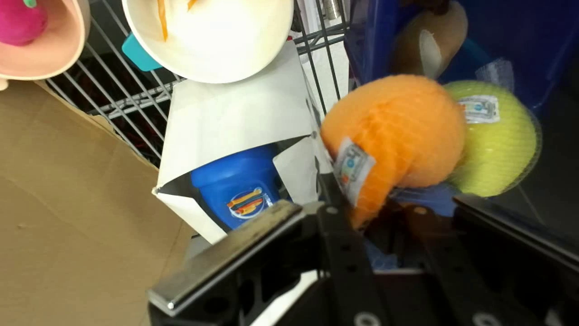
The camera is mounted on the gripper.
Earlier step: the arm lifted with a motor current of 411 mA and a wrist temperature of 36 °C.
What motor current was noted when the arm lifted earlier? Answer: 411 mA
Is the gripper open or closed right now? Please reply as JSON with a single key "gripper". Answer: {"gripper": "closed"}
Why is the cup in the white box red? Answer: It isn't red; it's blue.
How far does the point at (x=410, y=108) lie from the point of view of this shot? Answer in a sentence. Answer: The camera sees the point at (x=410, y=108) at a depth of 135 millimetres.
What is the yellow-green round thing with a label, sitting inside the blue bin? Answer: It looks like a ball-shaped item wrapped in netting with a tag on it.
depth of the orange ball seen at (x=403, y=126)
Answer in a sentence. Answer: The photo places the orange ball seen at (x=403, y=126) at a depth of 133 millimetres.
